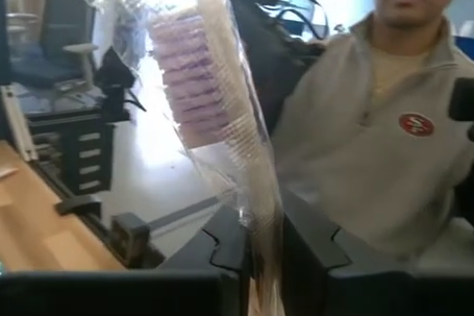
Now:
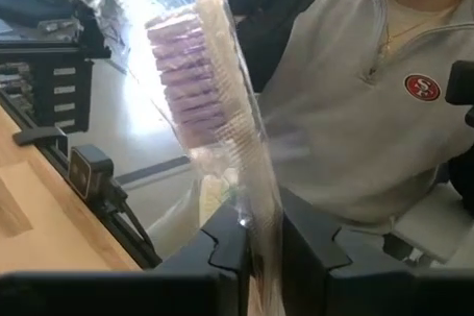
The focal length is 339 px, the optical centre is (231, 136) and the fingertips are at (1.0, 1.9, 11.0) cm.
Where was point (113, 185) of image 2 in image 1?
[151, 248]
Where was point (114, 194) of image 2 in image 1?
[152, 256]
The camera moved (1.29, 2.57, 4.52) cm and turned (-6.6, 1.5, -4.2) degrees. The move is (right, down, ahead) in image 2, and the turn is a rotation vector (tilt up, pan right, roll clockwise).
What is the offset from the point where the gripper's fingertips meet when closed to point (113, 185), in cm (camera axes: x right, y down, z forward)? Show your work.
Same point in image 1: (151, 248)
Lens distortion: small
Without the rotation = (151, 248) rotated by (6.6, -1.5, 4.2) degrees = (138, 200)
Parallax in x = 138 − 113 = 25 px
Pixels from centre = 138 − 231 = -93 px
Depth = (focal length × move right − pixels from centre × move ahead) ÷ parallax = (339 × 1.29 − (-93) × 4.52) ÷ 25 = (437.31 − (-420.36)) ÷ 25 = 857.67 ÷ 25 = 34.3 cm
Right of the camera = (x − centre x) × depth ÷ focal length = (113 − 231) × 34.3 ÷ 339 = -11.9 cm
Down from the camera = (y − centre y) × depth ÷ focal length = (185 − 136) × 34.3 ÷ 339 = 5.0 cm
Offset = (right, down, depth) − fingertips = (-11.9, 5.0, 34.3) − (1.0, 1.9, 11.0) = (-12.9, 3.1, 23.3) cm
Between the fingers? no
